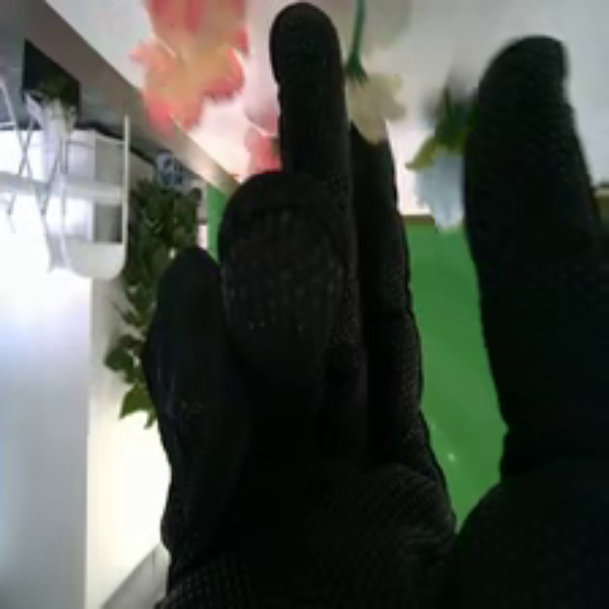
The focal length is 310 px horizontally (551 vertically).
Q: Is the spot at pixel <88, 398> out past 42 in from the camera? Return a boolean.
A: True
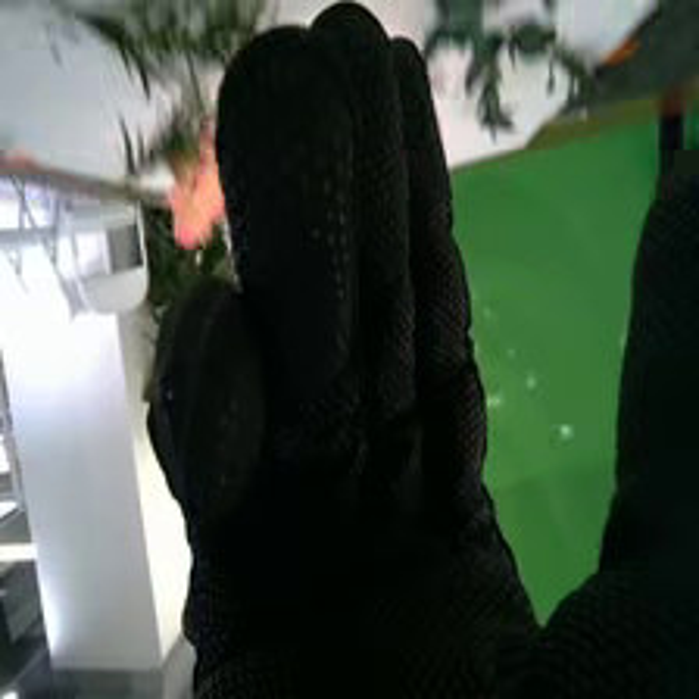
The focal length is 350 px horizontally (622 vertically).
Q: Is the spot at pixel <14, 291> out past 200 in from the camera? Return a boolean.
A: False
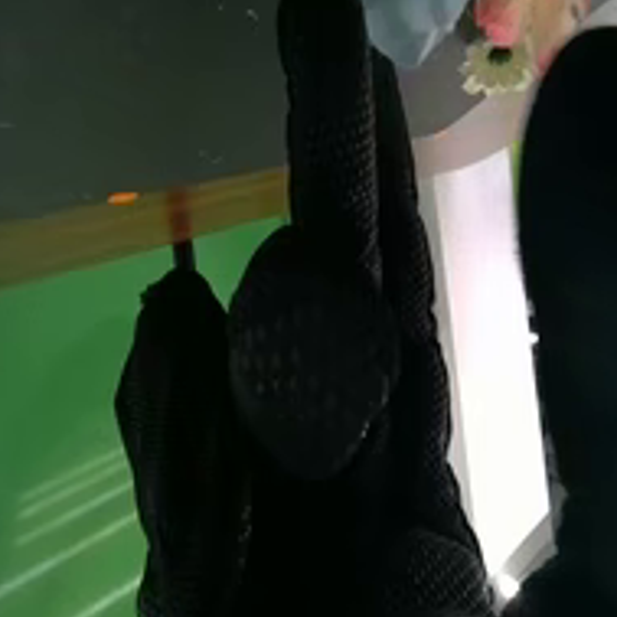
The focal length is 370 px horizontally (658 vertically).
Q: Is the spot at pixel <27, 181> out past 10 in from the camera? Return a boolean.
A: False
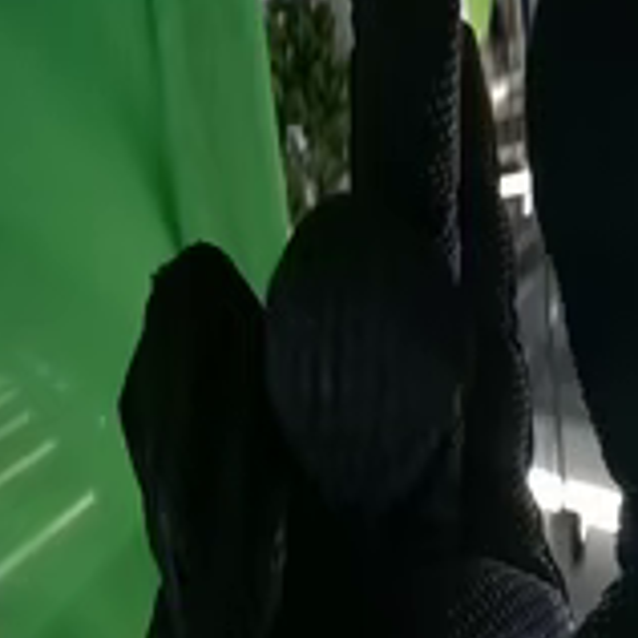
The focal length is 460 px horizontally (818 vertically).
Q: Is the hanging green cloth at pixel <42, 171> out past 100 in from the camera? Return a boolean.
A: False
